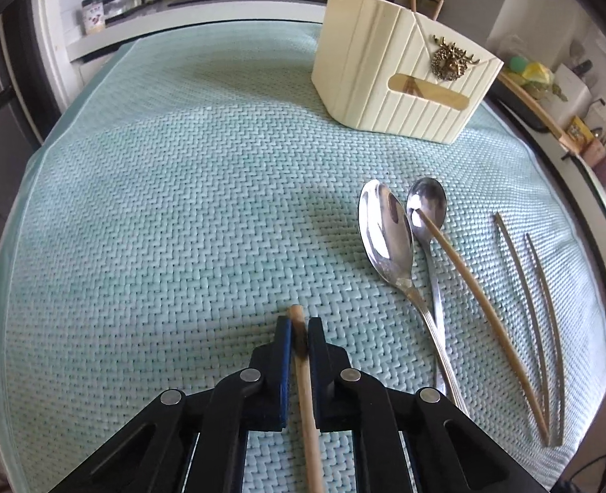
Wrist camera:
1. Nearer to camera: the surface at [366, 81], or the surface at [183, 337]?
The surface at [183, 337].
2. How far apart are the surface at [470, 163] and the surface at [183, 337] in real space, point to point? No need to be exact. Spell it out.
Thirty-two centimetres.
3. depth from camera for the surface at [238, 471]
No need to be exact. Spell it out.
Four centimetres.
4. What's the camera depth reading for the surface at [470, 163]? No need to be exact. Spell it out.
Twenty-four centimetres.
5. In this picture, how far from the camera is the surface at [97, 366]? No need to be exact. Spell it out.
Nine centimetres.
6. What distance separates the surface at [238, 471] from the surface at [319, 198]? No need to be exact. Spell it out.
Sixteen centimetres.
7. How far back from the lens is the surface at [207, 289]? No need to be exact. Spell it out.
Thirteen centimetres.
